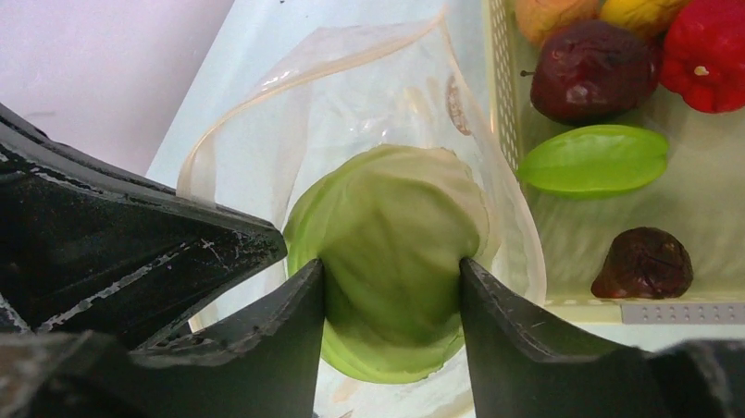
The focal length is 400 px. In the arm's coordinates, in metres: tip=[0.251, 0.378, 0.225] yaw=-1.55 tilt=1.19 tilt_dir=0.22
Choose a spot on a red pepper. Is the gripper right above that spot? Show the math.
Red pepper: pixel (723, 55)
Where the gripper would land: (394, 269)
Offset right in the image ≈ 0.154 m
Offset up in the image ≈ 0.140 m
Image right, in the arm's axes = (cos(yaw), sin(yaw)) = (cos(-1.55), sin(-1.55)) = (0.021, -1.000)
Image up, in the arm's axes = (-sin(yaw), cos(yaw)) = (1.000, 0.021)
Move = offset right × image right + offset up × image up = 0.154 × (0.021, -1.000) + 0.140 × (1.000, 0.021) = (0.143, -0.151) m
Goal = tip + move = (0.251, 0.378) + (0.143, -0.151) = (0.394, 0.227) m
Length of the move = √(0.143² + (-0.151)²) = 0.208 m
Lined up (within 0.02 m)? 0.208 ≥ 0.02, so no
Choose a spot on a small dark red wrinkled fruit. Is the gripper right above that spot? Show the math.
Small dark red wrinkled fruit: pixel (647, 267)
Where the gripper would land: (394, 269)
Offset right in the image ≈ 0.098 m
Offset up in the image ≈ 0.015 m
Image right, in the arm's axes = (cos(yaw), sin(yaw)) = (cos(-1.55), sin(-1.55)) = (0.021, -1.000)
Image up, in the arm's axes = (-sin(yaw), cos(yaw)) = (1.000, 0.021)
Move = offset right × image right + offset up × image up = 0.098 × (0.021, -1.000) + 0.015 × (1.000, 0.021) = (0.017, -0.098) m
Goal = tip + move = (0.251, 0.378) + (0.017, -0.098) = (0.268, 0.280) m
Length of the move = √(0.017² + (-0.098)²) = 0.099 m
Lined up (within 0.02 m)? 0.099 ≥ 0.02, so no
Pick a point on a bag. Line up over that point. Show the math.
Bag: pixel (366, 88)
Where the gripper would land: (394, 269)
Offset right in the image ≈ -0.125 m
Offset up in the image ≈ 0.223 m
Image right, in the arm's axes = (cos(yaw), sin(yaw)) = (cos(-1.55), sin(-1.55)) = (0.021, -1.000)
Image up, in the arm's axes = (-sin(yaw), cos(yaw)) = (1.000, 0.021)
Move = offset right × image right + offset up × image up = -0.125 × (0.021, -1.000) + 0.223 × (1.000, 0.021) = (0.220, 0.130) m
Goal = tip + move = (0.251, 0.378) + (0.220, 0.130) = (0.471, 0.508) m
Length of the move = √(0.220² + 0.130²) = 0.256 m
Lined up to begin with (within 0.02 m)? 0.256 ≥ 0.02, so no
